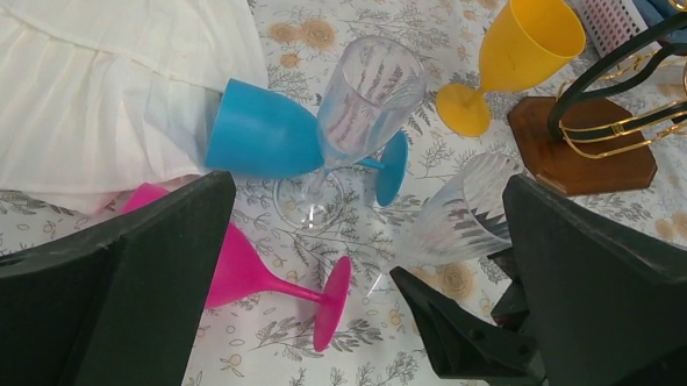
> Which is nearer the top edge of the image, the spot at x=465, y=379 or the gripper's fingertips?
the gripper's fingertips
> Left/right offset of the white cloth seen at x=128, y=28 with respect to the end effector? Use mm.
215 mm left
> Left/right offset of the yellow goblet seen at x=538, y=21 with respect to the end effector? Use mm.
172 mm right
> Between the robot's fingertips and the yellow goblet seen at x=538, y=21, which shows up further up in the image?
the yellow goblet seen at x=538, y=21
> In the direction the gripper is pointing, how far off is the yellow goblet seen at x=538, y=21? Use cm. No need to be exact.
30 cm
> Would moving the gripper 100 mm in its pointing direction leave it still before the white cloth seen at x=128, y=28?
yes
